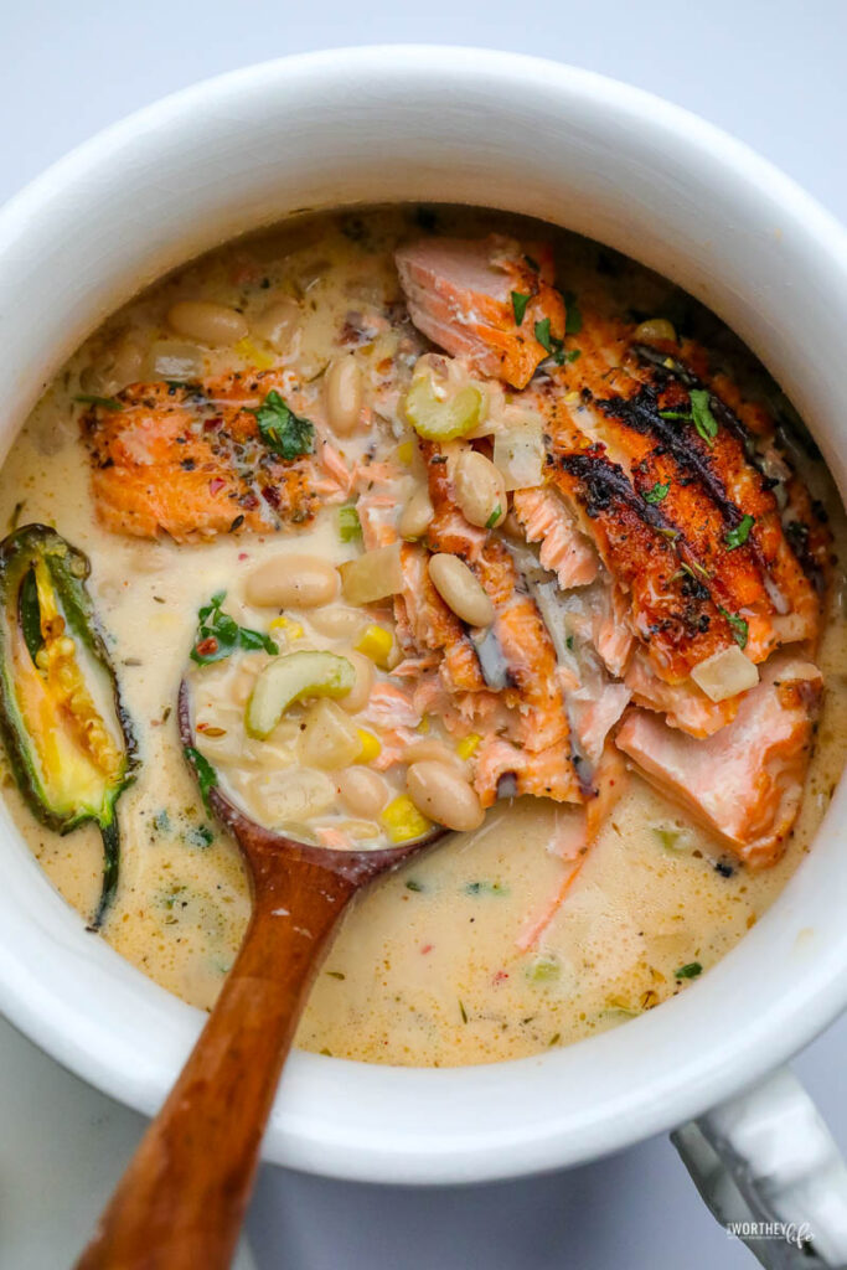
the salmon fillet at pixel column 507, row 654 depth estimate ... 12.7 inches
Distance (the salmon fillet at pixel column 507, row 654, the chopped parsley at pixel column 223, row 634) ... 1.9 inches
real distance pixel column 614, row 326 to pixel column 175, row 951 ... 5.2 inches
camera depth of the chopped parsley at pixel column 223, row 634 ... 13.0 inches
depth at the white bean at pixel column 293, row 583 ... 12.9 inches
pixel column 748, row 728 z-depth ... 12.9 inches
